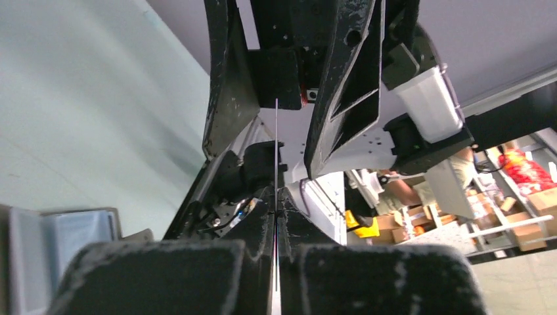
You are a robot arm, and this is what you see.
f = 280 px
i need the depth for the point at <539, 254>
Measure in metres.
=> The point at <539, 254> sits about 3.230 metres away.
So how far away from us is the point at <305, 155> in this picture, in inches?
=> Its depth is about 6.1 inches.
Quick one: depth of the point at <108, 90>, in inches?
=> The camera is 17.3 inches from the point at <108, 90>.
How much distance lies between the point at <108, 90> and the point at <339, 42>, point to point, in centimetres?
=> I get 41.7 centimetres.
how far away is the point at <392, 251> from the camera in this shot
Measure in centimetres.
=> 3.4 centimetres from the camera.
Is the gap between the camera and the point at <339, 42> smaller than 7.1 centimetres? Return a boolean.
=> False
